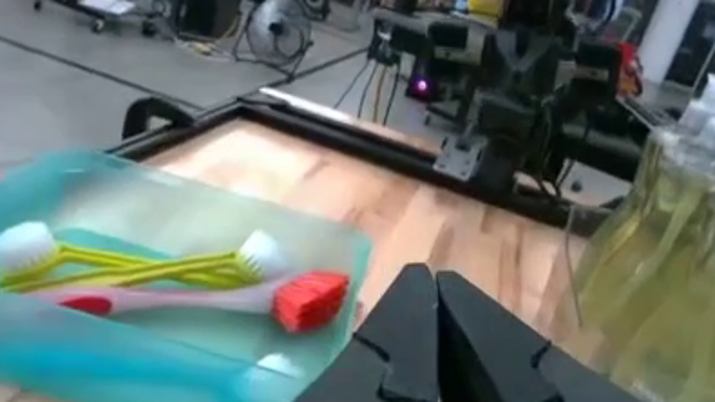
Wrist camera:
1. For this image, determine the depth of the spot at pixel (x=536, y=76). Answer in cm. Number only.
58.0
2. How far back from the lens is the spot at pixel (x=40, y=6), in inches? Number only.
128.3
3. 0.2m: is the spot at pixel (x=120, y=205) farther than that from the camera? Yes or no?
Yes
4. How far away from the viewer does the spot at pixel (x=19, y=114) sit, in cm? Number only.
223.4
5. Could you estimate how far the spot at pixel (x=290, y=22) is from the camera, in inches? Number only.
138.9
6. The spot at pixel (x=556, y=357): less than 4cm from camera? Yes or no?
No
